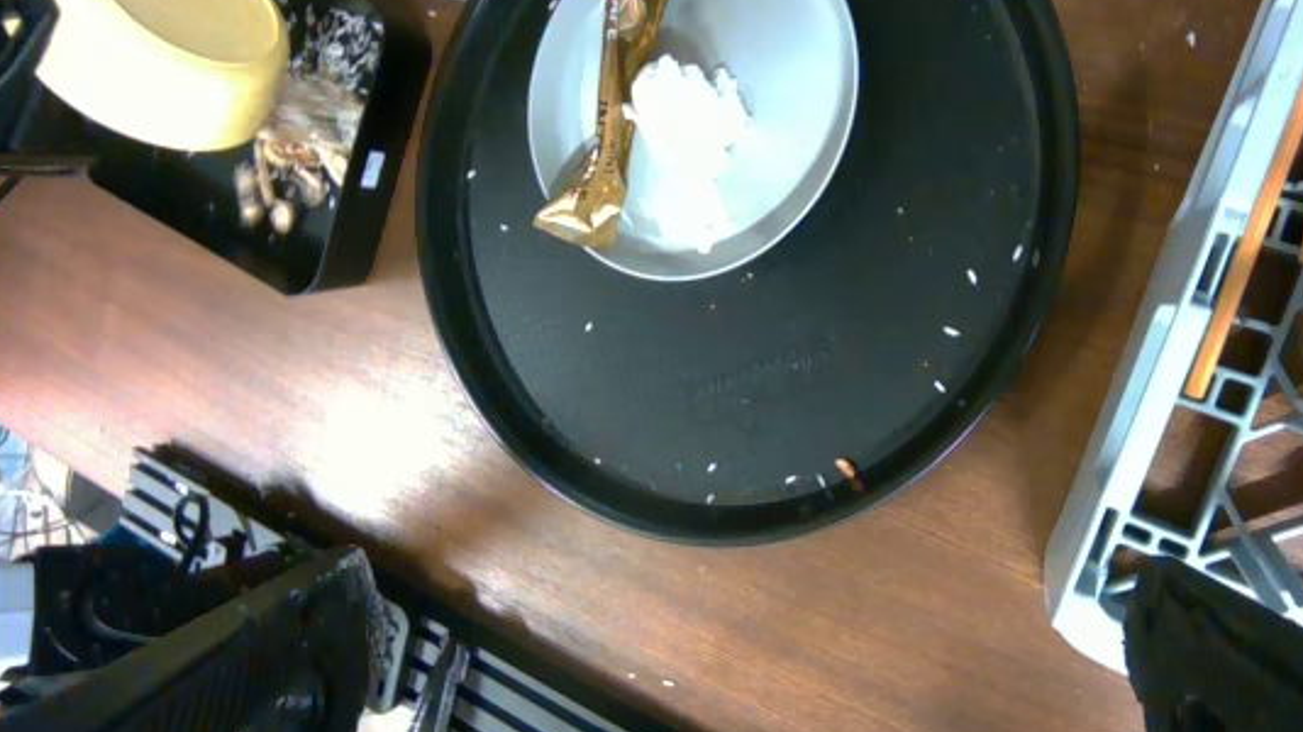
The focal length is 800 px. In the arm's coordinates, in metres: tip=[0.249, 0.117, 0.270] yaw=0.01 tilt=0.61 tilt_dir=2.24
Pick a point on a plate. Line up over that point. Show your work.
Plate: pixel (760, 23)
Going straight down, the gripper lands at: (1003, 408)
Offset right in the picture ≈ -0.115 m
Offset up in the picture ≈ 0.191 m
Picture right, in the arm's axes = (cos(yaw), sin(yaw)) = (cos(0.01), sin(0.01)) = (1.000, 0.010)
Picture up, in the arm's axes = (-sin(yaw), cos(yaw)) = (-0.010, 1.000)
Move = offset right × picture right + offset up × picture up = -0.115 × (1.000, 0.010) + 0.191 × (-0.010, 1.000) = (-0.117, 0.190) m
Goal = tip + move = (0.249, 0.117) + (-0.117, 0.190) = (0.132, 0.307) m
Distance to move = √((-0.117)² + 0.190²) = 0.223 m
Already lined up (within 0.02 m)? 0.223 ≥ 0.02, so no
